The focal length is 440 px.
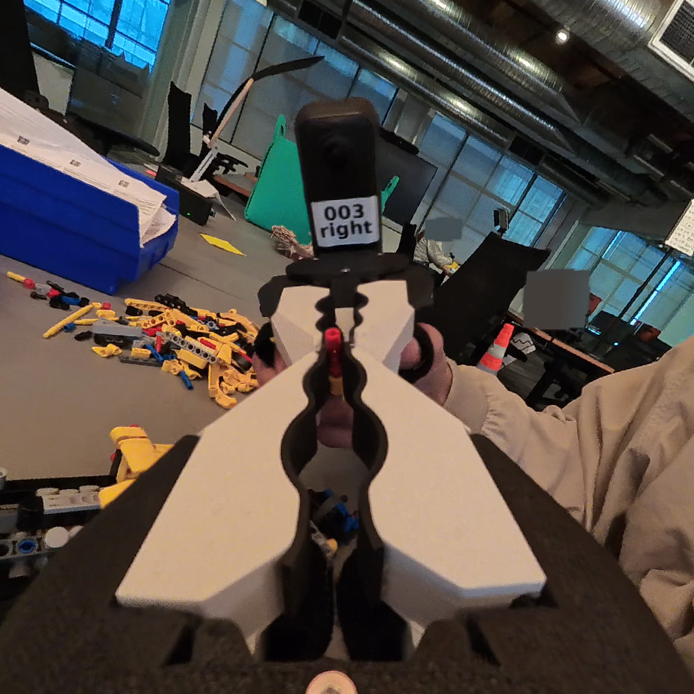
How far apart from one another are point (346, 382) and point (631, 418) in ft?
1.221

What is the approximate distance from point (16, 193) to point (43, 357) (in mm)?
197

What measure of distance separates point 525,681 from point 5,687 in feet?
0.205

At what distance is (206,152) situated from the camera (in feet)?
5.179

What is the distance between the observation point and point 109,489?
0.553 feet

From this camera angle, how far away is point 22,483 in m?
0.195

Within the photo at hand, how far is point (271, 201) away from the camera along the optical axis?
1.412 meters

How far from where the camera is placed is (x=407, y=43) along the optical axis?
5.367 meters

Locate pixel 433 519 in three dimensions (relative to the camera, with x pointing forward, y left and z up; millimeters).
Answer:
(74, -15, -30)

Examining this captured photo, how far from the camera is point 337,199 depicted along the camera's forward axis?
0.268 m

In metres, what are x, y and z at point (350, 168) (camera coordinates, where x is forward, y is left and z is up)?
(0.258, -0.002, 0.096)

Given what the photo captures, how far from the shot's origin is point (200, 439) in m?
0.092

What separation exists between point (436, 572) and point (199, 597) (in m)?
0.035

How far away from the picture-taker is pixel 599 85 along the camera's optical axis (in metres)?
4.777

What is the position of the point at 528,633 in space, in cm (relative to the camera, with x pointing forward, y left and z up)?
(5.7, -2.5, -3.9)

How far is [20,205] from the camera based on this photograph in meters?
0.430
